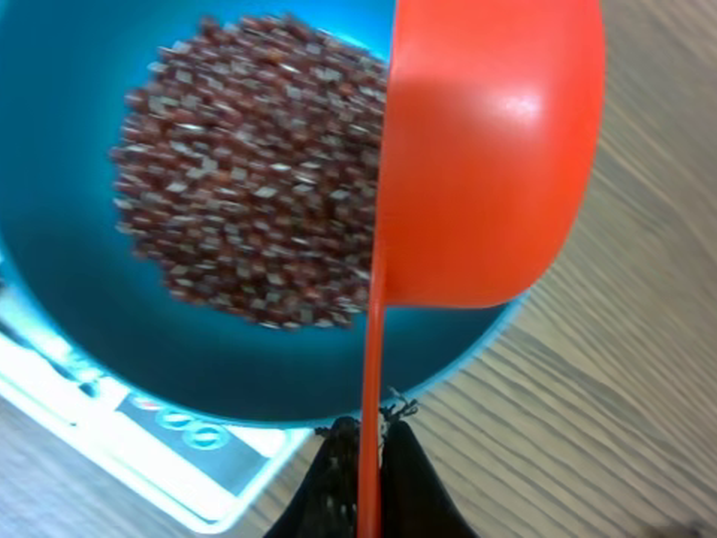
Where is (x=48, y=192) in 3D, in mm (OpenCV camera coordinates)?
(-94, -23, 151)

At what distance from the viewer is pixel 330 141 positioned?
0.182 metres

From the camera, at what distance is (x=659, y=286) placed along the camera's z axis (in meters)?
0.261

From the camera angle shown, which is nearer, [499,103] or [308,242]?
[499,103]

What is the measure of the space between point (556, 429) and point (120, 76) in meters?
0.257

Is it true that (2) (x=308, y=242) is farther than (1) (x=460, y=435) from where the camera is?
No

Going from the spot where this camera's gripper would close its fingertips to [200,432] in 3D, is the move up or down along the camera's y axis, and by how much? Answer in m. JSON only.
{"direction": "down", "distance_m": 0.037}

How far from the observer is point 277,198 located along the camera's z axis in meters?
0.177

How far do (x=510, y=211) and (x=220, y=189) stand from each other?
0.116 m

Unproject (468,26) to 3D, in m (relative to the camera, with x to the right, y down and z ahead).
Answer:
(0.020, -0.045, 0.088)

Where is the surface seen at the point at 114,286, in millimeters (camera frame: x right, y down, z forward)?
(-78, 5, 159)

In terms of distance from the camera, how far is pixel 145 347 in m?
0.150

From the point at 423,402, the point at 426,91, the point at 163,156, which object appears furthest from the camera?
the point at 423,402

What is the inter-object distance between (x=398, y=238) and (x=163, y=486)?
18.2 centimetres

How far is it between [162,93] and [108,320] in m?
0.087

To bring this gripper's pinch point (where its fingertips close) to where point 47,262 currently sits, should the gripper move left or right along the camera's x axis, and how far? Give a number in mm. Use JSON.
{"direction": "left", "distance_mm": 92}

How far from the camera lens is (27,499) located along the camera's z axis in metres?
0.223

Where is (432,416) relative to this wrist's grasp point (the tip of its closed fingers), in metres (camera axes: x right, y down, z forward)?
(0.033, 0.040, 0.150)

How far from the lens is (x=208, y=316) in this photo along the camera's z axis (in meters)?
0.179

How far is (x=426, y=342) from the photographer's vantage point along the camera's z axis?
15.8 cm

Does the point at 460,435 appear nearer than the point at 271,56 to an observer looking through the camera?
No

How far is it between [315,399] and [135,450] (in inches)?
4.45

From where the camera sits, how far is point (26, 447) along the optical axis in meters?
0.223

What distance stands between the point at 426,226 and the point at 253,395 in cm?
8.4

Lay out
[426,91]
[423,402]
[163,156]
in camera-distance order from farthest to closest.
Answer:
[423,402], [163,156], [426,91]

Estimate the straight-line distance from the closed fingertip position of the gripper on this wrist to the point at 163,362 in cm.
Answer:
8.2

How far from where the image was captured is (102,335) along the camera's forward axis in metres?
0.141
